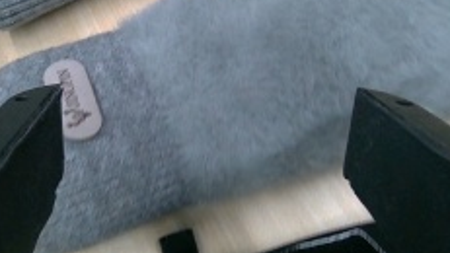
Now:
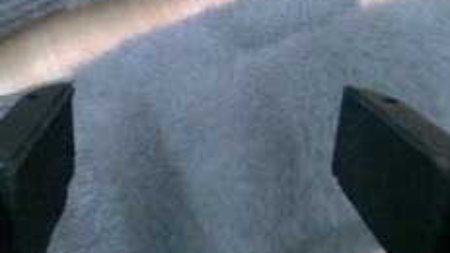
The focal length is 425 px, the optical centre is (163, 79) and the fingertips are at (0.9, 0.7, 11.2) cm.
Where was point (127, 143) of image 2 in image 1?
[171, 65]
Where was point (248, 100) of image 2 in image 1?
[263, 25]
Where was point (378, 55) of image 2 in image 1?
out of view
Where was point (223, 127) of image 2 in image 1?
[246, 44]
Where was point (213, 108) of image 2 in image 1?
[237, 33]
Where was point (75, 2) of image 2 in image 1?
out of view
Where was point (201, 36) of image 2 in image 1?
out of view
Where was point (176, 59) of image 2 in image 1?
[204, 4]
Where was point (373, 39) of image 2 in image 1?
out of view
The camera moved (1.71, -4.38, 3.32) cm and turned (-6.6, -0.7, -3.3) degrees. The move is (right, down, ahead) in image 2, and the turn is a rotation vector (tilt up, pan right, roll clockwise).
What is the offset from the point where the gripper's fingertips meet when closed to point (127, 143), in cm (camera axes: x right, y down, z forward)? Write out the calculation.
Same point in image 1: (171, 65)
Lens distortion: small
Corrected for the turn = (171, 65) rotated by (6.6, 0.7, 3.3) degrees = (179, 16)
Shift in y = 16 - 143 = -127 px
Pixels from centre = 16 - 79 = -63 px
Depth = (focal length * move down - pixels from centre * move ahead) / shift = (425 * (-4.38) - (-63) * 3.32) / (-127) = (-1861.5 - (-209.16)) / (-127) = -1652.34 / (-127) = 13.0 cm
Right of the camera = (x - centre x) * depth / focal length = (127 - 163) * 13.0 / 425 = -1.1 cm
Down from the camera = (y - centre y) * depth / focal length = (143 - 79) * 13.0 / 425 = 2.0 cm
Offset = (right, down, depth) - fingertips = (-1.1, 2.0, 13.0) - (0.9, 0.7, 11.2) = (-2.0, 1.3, 1.8) cm
Would closing now pinch that exact spot? maybe
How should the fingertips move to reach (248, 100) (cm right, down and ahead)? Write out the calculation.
Same point in image 1: (263, 25)
Lens distortion: small
Corrected for the turn = (263, 25) rotated by (6.6, 0.7, 3.3) degrees = (275, -20)
Shift in y = -20 - 100 = -120 px
Pixels from centre = -20 - 79 = -99 px
Depth = (focal length * move down - pixels from centre * move ahead) / shift = (425 * (-4.38) - (-99) * 3.32) / (-120) = (-1861.5 - (-328.68)) / (-120) = -1532.82 / (-120) = 12.8 cm
Right of the camera = (x - centre x) * depth / focal length = (248 - 163) * 12.8 / 425 = 2.6 cm
Down from the camera = (y - centre y) * depth / focal length = (100 - 79) * 12.8 / 425 = 0.6 cm
Offset = (right, down, depth) - fingertips = (2.6, 0.6, 12.8) - (0.9, 0.7, 11.2) = (1.7, -0.1, 1.6) cm
Would closing now pinch that exact spot? maybe
